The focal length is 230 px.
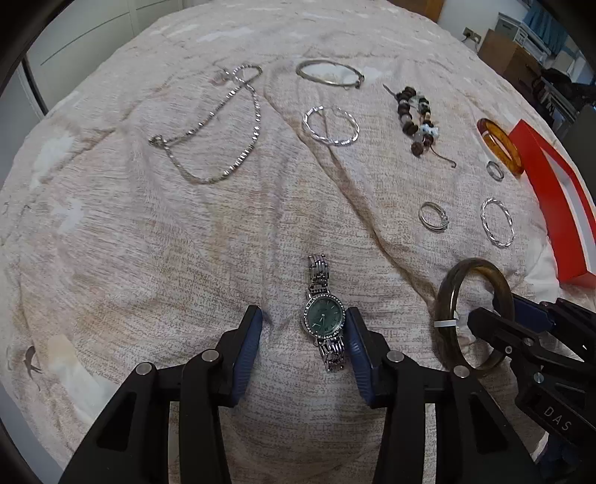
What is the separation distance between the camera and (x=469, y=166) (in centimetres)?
13.6

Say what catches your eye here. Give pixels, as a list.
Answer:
- silver chain (220, 123)
- thin bangle (330, 73)

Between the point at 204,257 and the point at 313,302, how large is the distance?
54 millimetres

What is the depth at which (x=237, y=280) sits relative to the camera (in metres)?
0.099

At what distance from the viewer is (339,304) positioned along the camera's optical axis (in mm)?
99

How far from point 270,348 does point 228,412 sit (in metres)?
0.037

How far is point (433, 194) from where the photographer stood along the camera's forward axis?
0.398 feet

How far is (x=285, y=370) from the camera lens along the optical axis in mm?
88

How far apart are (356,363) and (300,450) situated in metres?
0.051

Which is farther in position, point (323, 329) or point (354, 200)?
point (354, 200)

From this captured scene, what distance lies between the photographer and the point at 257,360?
8.8 cm

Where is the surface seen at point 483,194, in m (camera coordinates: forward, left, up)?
(0.127, -0.133, 0.044)

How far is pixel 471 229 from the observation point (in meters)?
0.114

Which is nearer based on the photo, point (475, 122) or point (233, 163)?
point (233, 163)

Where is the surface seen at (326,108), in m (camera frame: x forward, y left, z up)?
(0.139, -0.017, 0.103)

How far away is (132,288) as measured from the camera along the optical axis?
0.091 m

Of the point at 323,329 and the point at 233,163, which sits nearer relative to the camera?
the point at 323,329
